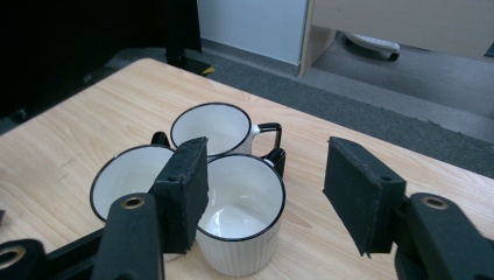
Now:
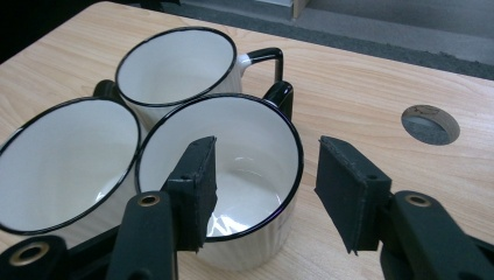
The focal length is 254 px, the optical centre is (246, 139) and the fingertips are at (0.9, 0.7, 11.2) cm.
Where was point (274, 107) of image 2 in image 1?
[270, 165]
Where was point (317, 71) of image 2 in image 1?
[308, 136]
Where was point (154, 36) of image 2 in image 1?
[197, 106]
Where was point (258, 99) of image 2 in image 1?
[259, 159]
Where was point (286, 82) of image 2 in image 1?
[281, 148]
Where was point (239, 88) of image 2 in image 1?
[250, 150]
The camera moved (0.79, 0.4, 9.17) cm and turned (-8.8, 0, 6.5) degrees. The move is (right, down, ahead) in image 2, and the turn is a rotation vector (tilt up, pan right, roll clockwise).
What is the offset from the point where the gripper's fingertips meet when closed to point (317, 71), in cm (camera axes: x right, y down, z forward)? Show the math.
In image 1: (308, 136)
Lens distortion: small
Corrected for the turn = (308, 136) rotated by (8.8, 0, -6.5) degrees = (306, 90)
Shift in y = 90 - 71 = 19 px
Pixels from centre = 90 - 139 = -49 px
Depth = (focal length * move down - pixels from centre * move ahead) / shift = (254 * 0.4 - (-49) * 9.17) / 19 = (101.6 - (-449.33)) / 19 = 550.93 / 19 = 29.0 cm
Right of the camera = (x - centre x) * depth / focal length = (317 - 246) * 29.0 / 254 = 8.1 cm
Down from the camera = (y - centre y) * depth / focal length = (71 - 139) * 29.0 / 254 = -7.8 cm
Offset = (right, down, depth) - fingertips = (8.1, -7.8, 29.0) - (0.9, 0.7, 11.2) = (7.2, -8.5, 17.8) cm
Between the fingers? no
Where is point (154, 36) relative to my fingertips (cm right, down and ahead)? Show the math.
In image 1: (197, 106)
Lens distortion: small
Corrected for the turn = (197, 106) rotated by (8.8, 0, -6.5) degrees = (190, 71)
Shift in x = 190 - 154 = 36 px
Pixels from centre = 190 - 246 = -56 px
Depth = (focal length * move right - pixels from centre * move ahead) / shift = (254 * 0.79 - (-56) * 9.17) / 36 = (200.66 - (-513.52)) / 36 = 714.18 / 36 = 19.8 cm
Right of the camera = (x - centre x) * depth / focal length = (154 - 246) * 19.8 / 254 = -7.2 cm
Down from the camera = (y - centre y) * depth / focal length = (36 - 139) * 19.8 / 254 = -8.0 cm
Offset = (right, down, depth) - fingertips = (-7.2, -8.0, 19.8) - (0.9, 0.7, 11.2) = (-8.1, -8.7, 8.6) cm
Between the fingers? no
